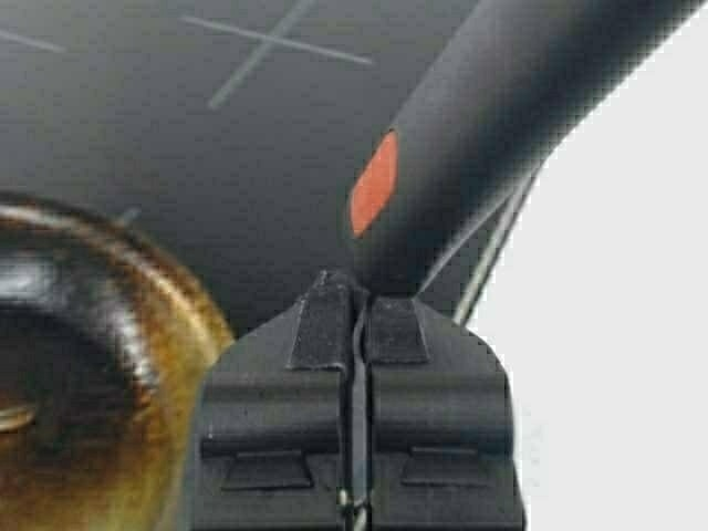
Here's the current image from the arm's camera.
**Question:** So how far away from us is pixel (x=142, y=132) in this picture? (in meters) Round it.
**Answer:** Around 0.36 meters.

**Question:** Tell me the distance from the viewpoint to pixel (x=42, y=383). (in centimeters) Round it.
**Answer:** Around 28 centimeters.

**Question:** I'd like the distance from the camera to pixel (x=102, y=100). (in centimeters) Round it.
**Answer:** Around 38 centimeters.

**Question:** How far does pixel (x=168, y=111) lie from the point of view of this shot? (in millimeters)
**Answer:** Around 368 millimeters.

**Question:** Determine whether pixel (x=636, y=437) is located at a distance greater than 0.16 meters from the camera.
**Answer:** Yes.

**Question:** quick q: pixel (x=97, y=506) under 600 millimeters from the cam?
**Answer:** Yes.

